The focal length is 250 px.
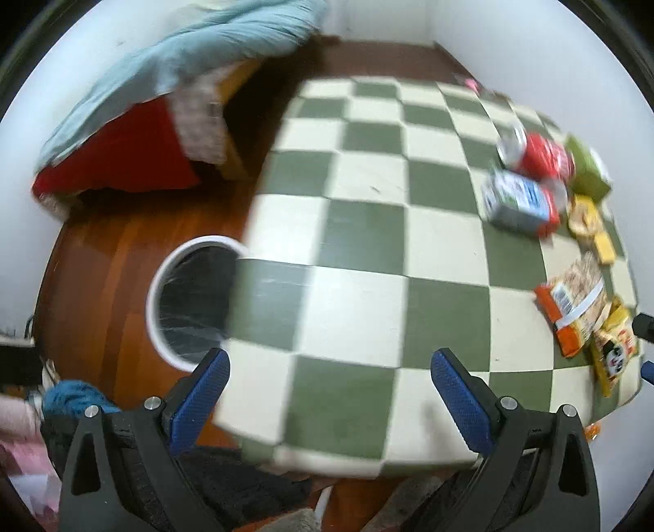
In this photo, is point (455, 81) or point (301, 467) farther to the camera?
point (455, 81)

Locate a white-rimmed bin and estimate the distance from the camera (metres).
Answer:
[192, 299], 0.508 metres

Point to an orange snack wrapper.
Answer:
(572, 311)

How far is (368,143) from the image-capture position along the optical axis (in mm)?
274

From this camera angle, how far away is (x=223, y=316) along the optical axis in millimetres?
607

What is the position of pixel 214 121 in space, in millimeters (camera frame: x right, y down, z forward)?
(-328, -444, 558)

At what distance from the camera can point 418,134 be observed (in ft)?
0.908

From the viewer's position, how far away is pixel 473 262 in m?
0.203

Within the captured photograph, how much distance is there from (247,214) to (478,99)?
74.8 centimetres

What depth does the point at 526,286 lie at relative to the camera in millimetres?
188

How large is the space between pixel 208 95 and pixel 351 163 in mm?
558

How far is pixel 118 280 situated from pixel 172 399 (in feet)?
3.537

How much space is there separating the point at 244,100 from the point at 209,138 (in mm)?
883

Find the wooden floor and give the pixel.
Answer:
(98,287)

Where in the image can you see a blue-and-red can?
(519, 203)

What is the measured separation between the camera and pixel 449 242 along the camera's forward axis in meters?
0.213

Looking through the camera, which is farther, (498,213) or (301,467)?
(498,213)

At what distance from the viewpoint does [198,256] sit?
45.7 centimetres

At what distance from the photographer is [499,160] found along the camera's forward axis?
25.2 centimetres

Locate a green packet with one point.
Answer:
(587, 166)

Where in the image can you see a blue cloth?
(74, 397)

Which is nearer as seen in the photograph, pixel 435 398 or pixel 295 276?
pixel 435 398

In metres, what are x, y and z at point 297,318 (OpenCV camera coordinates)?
(-0.026, 0.033, 0.201)
